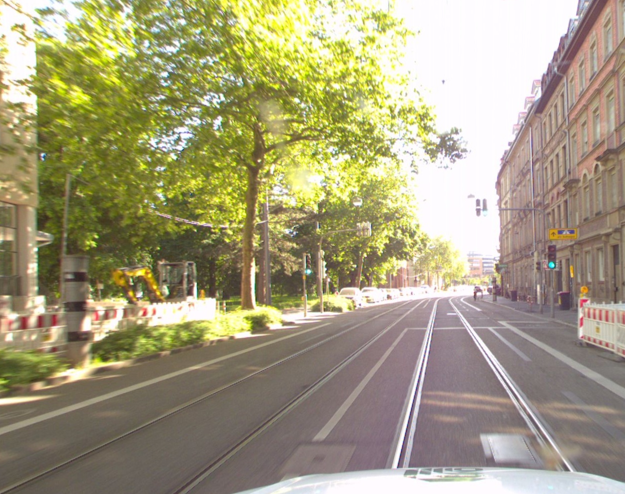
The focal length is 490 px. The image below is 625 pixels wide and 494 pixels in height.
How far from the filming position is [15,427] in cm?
671

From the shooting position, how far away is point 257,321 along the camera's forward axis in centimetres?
1940

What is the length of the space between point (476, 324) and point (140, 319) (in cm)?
1149

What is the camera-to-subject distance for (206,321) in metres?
17.0

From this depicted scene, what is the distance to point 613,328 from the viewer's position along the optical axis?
8955mm

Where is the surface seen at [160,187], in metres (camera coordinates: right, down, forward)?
(-5.73, -2.30, 22.13)

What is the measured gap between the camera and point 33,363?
9750mm

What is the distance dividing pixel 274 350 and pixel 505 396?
7663 mm

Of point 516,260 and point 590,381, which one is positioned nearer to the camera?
point 590,381

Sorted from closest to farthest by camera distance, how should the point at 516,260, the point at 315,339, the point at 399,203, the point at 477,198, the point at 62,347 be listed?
1. the point at 62,347
2. the point at 315,339
3. the point at 477,198
4. the point at 399,203
5. the point at 516,260

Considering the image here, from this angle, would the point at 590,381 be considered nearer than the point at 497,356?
Yes

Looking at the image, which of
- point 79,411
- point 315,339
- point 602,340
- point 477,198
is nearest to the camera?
point 79,411

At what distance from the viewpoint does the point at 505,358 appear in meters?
9.28

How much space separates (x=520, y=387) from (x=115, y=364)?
8623mm

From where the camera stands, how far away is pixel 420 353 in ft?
35.7

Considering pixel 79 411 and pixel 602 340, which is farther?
pixel 602 340

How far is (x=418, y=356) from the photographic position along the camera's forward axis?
10314 mm

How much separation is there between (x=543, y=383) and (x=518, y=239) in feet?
135

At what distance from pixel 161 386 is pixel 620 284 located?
18.1 metres

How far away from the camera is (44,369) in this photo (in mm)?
9828

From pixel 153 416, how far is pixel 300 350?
6273 mm

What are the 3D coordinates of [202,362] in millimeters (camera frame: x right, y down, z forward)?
(-2257, 2560, 11584)

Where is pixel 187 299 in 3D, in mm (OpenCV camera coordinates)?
(-4440, 2034, 20366)
